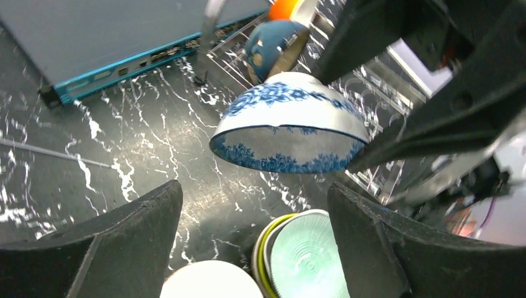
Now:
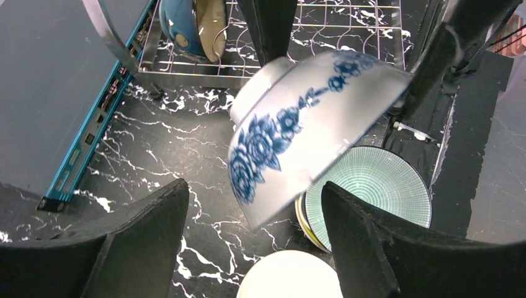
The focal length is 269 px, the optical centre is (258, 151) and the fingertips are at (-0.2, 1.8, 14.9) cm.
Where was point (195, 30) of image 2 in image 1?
[273, 60]
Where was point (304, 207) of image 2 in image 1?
[271, 246]
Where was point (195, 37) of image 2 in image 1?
[269, 65]
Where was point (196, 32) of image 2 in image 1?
[273, 63]
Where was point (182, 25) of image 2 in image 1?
[266, 51]
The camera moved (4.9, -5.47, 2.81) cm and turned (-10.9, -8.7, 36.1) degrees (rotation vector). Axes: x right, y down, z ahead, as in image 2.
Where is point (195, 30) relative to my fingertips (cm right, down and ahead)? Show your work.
Same point in image 1: (273, 60)
Lens distortion: small
Corrected for the turn = (273, 60) rotated by (10.9, 8.7, -36.1) degrees = (236, -2)
Parallax in x = 236 - 195 = 41 px
Pixels from centre = 236 - 258 = -22 px
Depth = (focal length · move right - pixels from centre · move ahead) / parallax = (269 · 4.9 - (-22) · 2.81) / 41 = (1318.1 - (-61.82)) / 41 = 1379.92 / 41 = 33.7 cm
Right of the camera ≈ -8.0 cm
Down from the camera ≈ -15.3 cm
Offset = (right, down, depth) - fingertips = (-8.0, -15.3, 33.7) - (-0.2, 1.8, 14.9) = (-7.8, -17.1, 18.8) cm
Between the fingers? no
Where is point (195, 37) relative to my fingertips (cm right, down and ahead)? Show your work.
Same point in image 1: (269, 65)
Lens distortion: small
Corrected for the turn = (269, 65) rotated by (10.9, 8.7, -36.1) degrees = (236, 6)
Parallax in x = 236 - 195 = 41 px
Pixels from centre = 236 - 258 = -22 px
Depth = (focal length · move right - pixels from centre · move ahead) / parallax = (269 · 4.9 - (-22) · 2.81) / 41 = (1318.1 - (-61.82)) / 41 = 1379.92 / 41 = 33.7 cm
Right of the camera = (x - centre x) · depth / focal length = (195 - 258) · 33.7 / 269 = -7.9 cm
Down from the camera = (y - centre y) · depth / focal length = (37 - 151) · 33.7 / 269 = -14.3 cm
Offset = (right, down, depth) - fingertips = (-7.9, -14.3, 33.7) - (-0.2, 1.8, 14.9) = (-7.7, -16.1, 18.8) cm
Between the fingers? no
